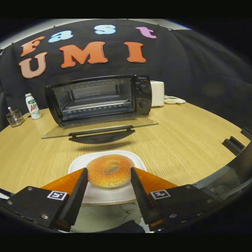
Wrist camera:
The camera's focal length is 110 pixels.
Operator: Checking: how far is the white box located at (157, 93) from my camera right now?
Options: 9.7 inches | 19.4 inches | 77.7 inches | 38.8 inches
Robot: 19.4 inches
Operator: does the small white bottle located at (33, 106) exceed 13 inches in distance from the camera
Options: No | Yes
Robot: Yes
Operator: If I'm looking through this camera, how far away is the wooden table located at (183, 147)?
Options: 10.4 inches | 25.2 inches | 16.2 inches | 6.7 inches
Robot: 10.4 inches
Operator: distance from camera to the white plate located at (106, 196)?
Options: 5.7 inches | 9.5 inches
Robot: 5.7 inches
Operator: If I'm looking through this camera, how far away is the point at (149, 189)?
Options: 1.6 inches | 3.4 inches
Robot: 3.4 inches
